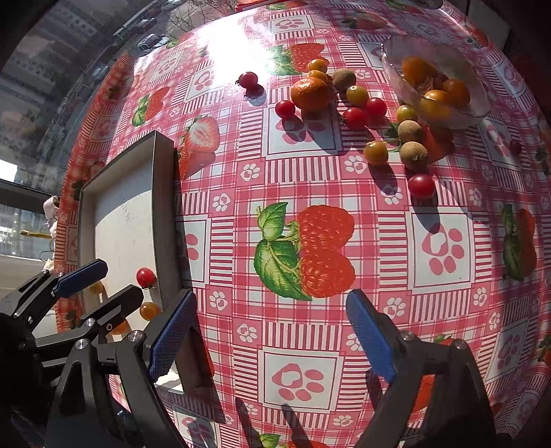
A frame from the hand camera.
Question: camera to the point at (137, 95) distance pls
Answer: Roughly 0.302 m from the viewpoint.

Question: camera to the point at (288, 151) distance pls
Answer: Roughly 0.189 m from the viewpoint.

Question: camera to the point at (263, 109) distance pls
Answer: Roughly 0.204 m from the viewpoint.

Question: camera to the point at (342, 313) distance pls
Answer: Roughly 0.159 m from the viewpoint.

Question: camera to the point at (191, 260) distance pls
Answer: Roughly 0.206 m from the viewpoint.

Question: camera to the point at (255, 342) distance pls
Answer: Roughly 0.176 m from the viewpoint.

Question: Judge whether the point at (198, 392) lies more than 0.098 m away from the camera. Return a boolean.
Answer: true

Question: So how far is the point at (198, 392) from the point at (263, 109)?
Answer: Roughly 0.330 m.

